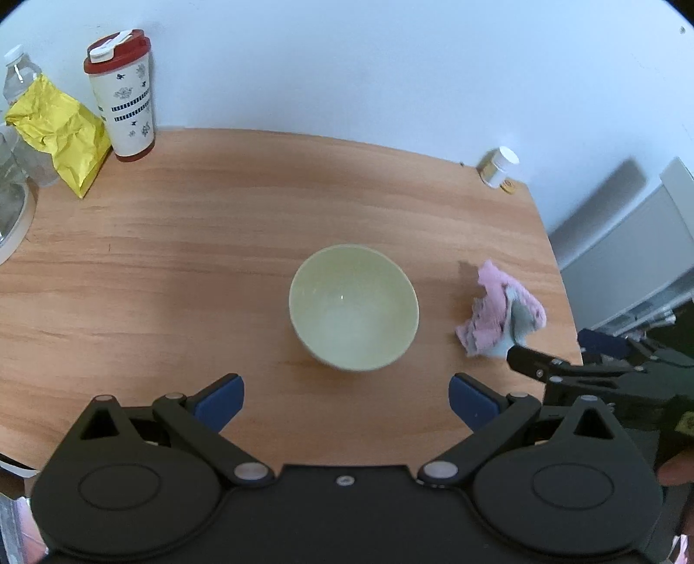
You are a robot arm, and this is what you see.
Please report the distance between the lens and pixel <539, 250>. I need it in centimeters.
47.6 centimeters, roughly.

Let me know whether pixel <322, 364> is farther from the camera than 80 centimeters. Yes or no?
no

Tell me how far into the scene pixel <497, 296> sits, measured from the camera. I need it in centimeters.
Estimated at 36.2 centimeters.

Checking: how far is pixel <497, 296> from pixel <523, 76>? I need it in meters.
Looks like 0.330 meters.

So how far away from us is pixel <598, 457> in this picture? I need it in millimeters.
49 millimeters.

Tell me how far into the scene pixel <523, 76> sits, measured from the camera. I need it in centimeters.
Estimated at 33.8 centimeters.

